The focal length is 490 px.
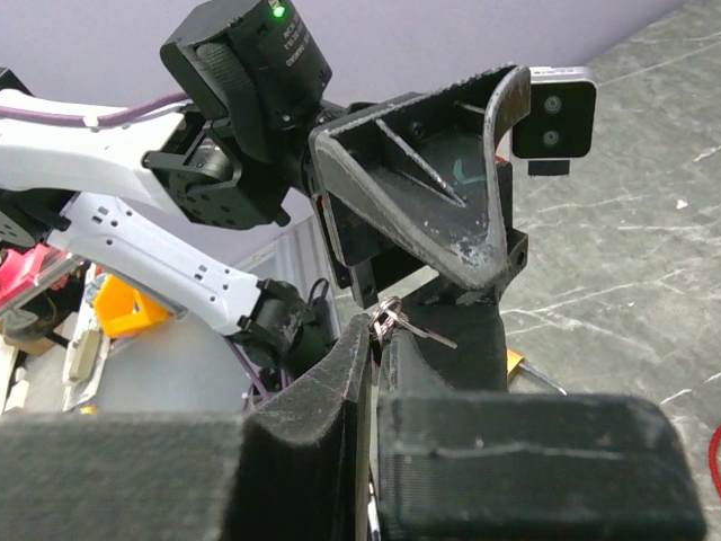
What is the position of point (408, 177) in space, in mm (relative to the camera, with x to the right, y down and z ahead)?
(17, -33, 172)

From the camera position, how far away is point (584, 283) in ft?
1.702

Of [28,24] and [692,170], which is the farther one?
[28,24]

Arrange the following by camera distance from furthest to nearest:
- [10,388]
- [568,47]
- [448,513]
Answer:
[10,388] > [568,47] > [448,513]

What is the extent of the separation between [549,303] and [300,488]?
20.65 inches

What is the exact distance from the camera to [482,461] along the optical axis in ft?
0.103

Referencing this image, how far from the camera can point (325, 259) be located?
780mm

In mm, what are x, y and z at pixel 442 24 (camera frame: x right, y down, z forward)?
(116, -348, 680)

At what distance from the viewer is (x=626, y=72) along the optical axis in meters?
0.670

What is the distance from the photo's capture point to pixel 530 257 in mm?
578

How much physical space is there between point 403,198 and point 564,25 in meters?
0.712

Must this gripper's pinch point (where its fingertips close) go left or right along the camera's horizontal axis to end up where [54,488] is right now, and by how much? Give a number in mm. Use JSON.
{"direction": "left", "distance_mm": 27}

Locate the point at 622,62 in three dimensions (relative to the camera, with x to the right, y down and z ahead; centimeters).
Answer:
(38.8, -30.8, 68.8)

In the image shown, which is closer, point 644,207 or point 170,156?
point 170,156

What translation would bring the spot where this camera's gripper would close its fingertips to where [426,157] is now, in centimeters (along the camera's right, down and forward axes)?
(1.7, -6.0, 3.3)

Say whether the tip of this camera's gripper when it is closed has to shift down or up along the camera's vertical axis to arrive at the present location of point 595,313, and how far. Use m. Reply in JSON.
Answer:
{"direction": "down", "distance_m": 0.028}

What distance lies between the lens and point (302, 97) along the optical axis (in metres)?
0.244

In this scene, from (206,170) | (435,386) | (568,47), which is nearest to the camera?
(435,386)

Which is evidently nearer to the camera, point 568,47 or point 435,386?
point 435,386

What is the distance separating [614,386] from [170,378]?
662 millimetres

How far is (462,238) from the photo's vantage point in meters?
0.144

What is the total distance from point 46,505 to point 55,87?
761 millimetres

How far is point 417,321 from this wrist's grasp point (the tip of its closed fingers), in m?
0.063

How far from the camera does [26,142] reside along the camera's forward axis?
1.193ft

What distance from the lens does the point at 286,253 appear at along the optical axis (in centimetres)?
84.5

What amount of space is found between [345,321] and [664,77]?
1.806ft

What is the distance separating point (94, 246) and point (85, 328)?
60.6cm
